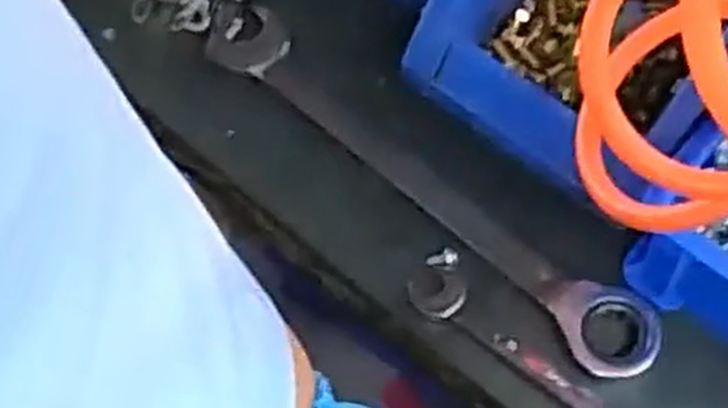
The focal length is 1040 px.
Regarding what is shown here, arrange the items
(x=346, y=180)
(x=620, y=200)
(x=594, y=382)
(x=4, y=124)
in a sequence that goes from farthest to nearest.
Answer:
(x=346, y=180) > (x=594, y=382) > (x=620, y=200) > (x=4, y=124)

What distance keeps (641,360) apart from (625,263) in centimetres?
4.0

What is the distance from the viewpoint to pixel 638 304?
1.303 feet

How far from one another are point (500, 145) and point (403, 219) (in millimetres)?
50

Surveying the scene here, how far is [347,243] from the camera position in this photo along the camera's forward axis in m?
0.427

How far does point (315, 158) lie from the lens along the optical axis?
0.441m

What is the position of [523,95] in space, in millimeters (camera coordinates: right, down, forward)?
(62, -42, 403)

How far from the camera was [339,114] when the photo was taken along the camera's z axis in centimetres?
44.4

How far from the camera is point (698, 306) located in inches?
15.67

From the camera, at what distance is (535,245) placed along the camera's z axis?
419mm

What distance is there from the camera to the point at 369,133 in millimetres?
438

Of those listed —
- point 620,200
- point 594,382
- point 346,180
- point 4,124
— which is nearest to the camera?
point 4,124

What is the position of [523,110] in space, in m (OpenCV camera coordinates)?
(0.063, -0.037, 0.405)

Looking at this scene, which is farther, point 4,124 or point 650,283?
point 650,283

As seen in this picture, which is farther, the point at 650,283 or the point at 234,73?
the point at 234,73

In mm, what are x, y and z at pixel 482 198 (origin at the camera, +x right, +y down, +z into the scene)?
(49, -2, 425)

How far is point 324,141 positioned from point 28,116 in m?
0.248

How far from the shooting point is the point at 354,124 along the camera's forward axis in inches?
17.34

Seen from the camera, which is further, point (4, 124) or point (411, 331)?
point (411, 331)

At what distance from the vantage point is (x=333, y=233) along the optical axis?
43.0 centimetres

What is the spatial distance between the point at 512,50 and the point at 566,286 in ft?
0.350

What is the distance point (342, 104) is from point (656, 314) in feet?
0.514

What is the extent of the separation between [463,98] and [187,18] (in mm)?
138
